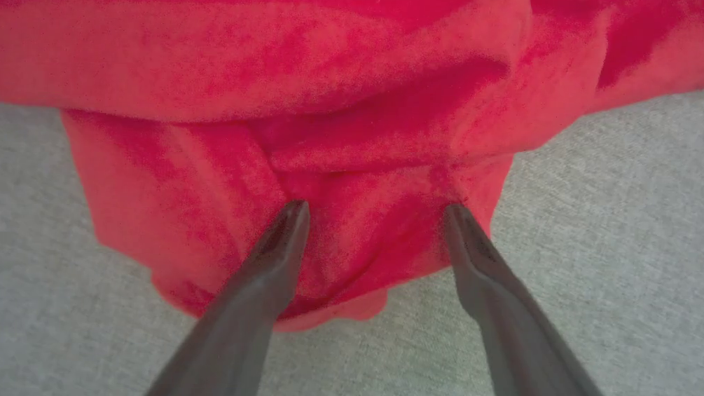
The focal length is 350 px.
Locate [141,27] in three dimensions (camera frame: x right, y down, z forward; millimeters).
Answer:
(-51, -41, 82)

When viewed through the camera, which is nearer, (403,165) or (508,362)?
(508,362)

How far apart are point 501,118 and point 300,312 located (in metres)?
0.079

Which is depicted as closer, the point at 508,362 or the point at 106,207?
the point at 508,362

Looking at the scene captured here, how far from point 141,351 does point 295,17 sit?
105mm

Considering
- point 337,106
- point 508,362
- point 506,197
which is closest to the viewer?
point 508,362

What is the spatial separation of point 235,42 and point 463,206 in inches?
2.86

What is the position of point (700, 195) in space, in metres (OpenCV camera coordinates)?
(0.125, 0.000, 0.116)

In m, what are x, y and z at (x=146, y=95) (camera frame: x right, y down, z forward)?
(-0.050, -0.025, 0.084)

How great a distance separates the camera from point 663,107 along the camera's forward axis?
0.376 ft

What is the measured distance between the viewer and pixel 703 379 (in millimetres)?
120

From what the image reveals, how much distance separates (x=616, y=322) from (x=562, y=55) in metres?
0.090

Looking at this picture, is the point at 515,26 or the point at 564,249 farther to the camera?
the point at 564,249

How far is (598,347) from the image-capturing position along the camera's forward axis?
11.4 cm

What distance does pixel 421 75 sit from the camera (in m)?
0.082

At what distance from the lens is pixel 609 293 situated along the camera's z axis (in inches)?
4.48

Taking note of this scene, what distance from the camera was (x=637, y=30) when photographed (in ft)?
0.317

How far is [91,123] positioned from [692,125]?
7.62 inches

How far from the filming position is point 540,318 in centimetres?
6.7

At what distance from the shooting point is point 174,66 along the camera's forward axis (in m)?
0.083

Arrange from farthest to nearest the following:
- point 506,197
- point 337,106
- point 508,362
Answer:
point 506,197
point 337,106
point 508,362

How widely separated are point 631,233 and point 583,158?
0.031 m

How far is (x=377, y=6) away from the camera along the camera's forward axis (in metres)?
0.092
